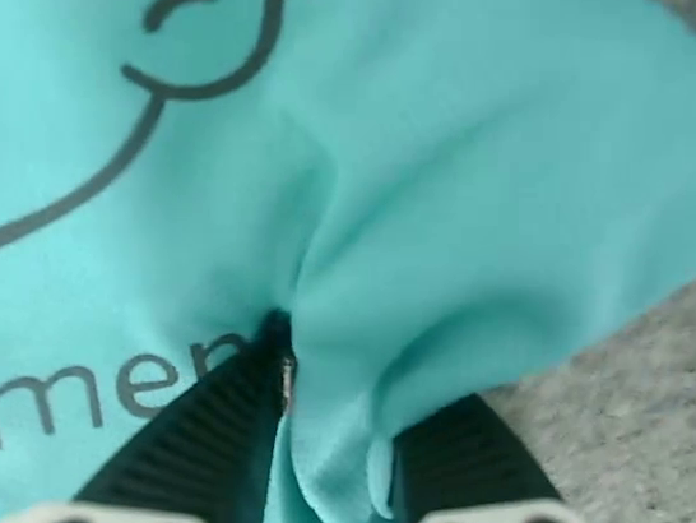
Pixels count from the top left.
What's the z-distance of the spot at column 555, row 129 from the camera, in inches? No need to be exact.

Roughly 4 in

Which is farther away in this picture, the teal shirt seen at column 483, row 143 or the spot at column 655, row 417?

The spot at column 655, row 417

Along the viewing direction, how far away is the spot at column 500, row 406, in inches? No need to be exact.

Roughly 5 in

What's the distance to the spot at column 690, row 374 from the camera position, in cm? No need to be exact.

Roughly 13 cm

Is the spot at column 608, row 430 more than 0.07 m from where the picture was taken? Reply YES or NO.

YES

